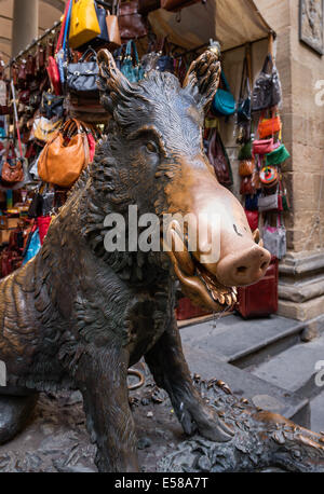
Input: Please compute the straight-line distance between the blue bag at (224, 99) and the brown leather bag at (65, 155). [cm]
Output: 146.7 cm
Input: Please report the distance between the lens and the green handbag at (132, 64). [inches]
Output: 115.7 in
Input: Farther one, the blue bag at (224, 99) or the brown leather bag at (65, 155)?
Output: the blue bag
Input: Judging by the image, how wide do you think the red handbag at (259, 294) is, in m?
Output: 0.294 m
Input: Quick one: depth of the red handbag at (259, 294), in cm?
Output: 336.4 cm
